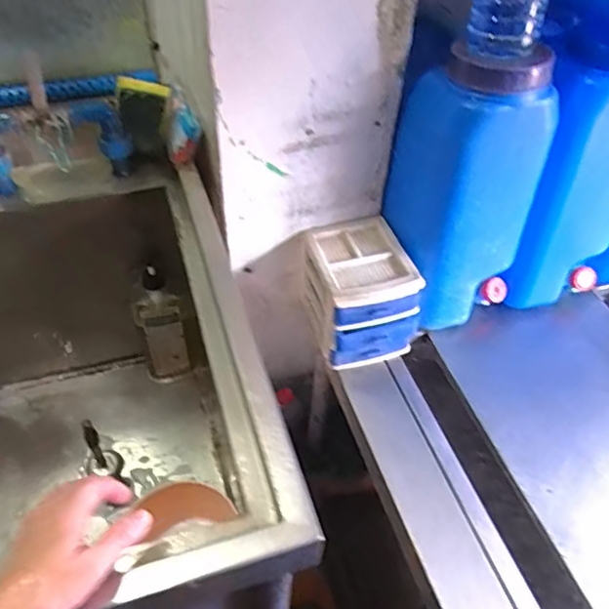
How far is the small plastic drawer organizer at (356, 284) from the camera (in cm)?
87.3
